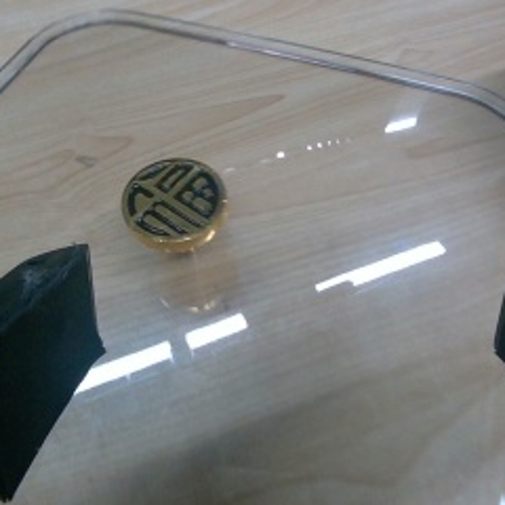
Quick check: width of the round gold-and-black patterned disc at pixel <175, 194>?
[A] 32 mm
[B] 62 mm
A

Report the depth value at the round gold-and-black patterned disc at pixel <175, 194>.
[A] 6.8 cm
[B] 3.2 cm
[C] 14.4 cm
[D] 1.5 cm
C

